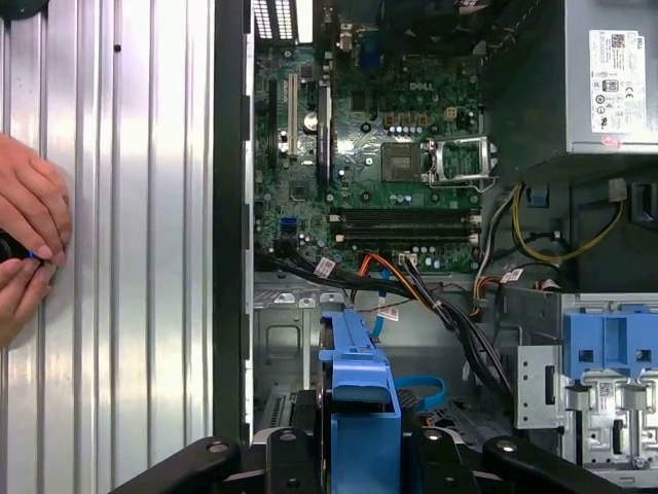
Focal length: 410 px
Depth estimate for the ribbed metal table seen at (133, 309), please. Reply in plain English. -> 44.8 centimetres or so.
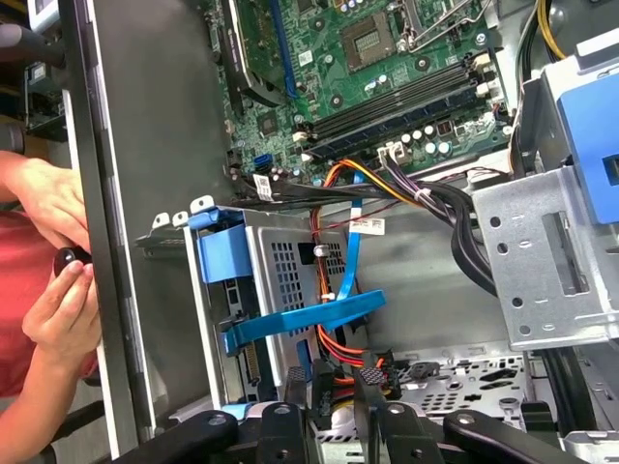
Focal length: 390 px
Depth estimate for the black case wall seen at (145, 194), please. Reply in plain English. -> 26.1 centimetres or so.
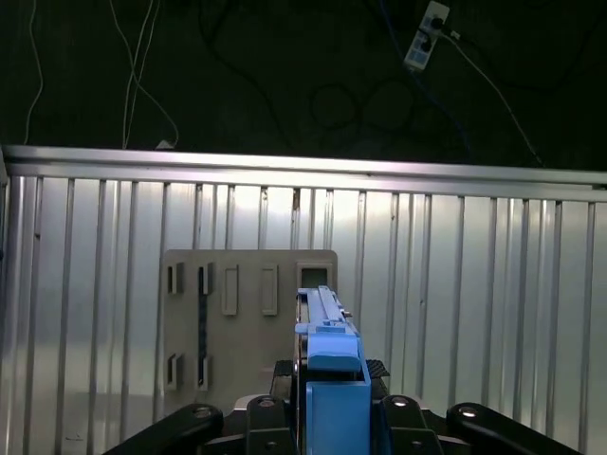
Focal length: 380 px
Depth estimate for the grey fixture seen at (237, 333), please. Reply in plain English. -> 44.6 centimetres or so.
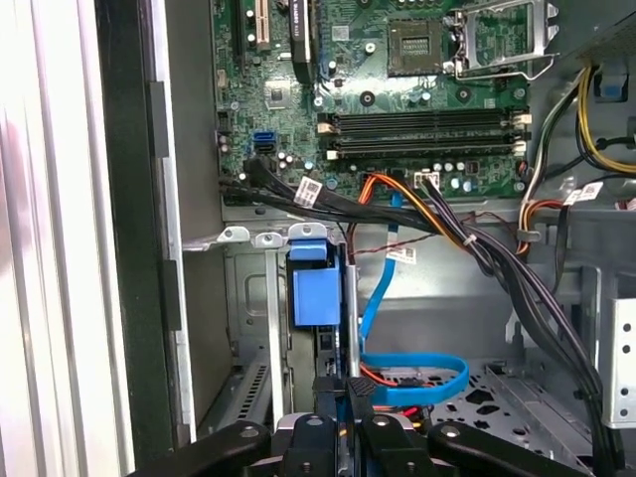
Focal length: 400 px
Depth estimate for point (268, 33), please. Reply in plain English. -> 29.7 centimetres or so.
